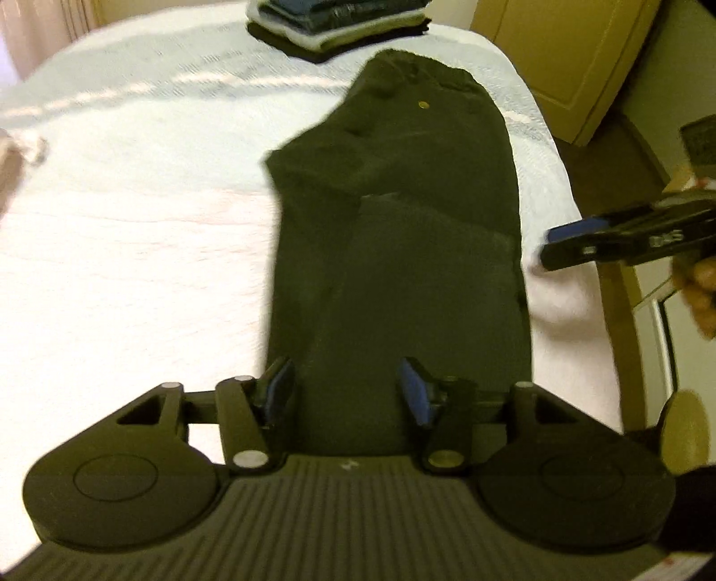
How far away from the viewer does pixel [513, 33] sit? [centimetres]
106.5 cm

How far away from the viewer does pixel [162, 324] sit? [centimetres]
22.7 cm

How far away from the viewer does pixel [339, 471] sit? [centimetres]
6.1 cm

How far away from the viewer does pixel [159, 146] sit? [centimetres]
35.0 cm

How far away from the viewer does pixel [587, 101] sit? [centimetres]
126.0 cm

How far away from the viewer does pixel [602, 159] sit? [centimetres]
151.2 cm

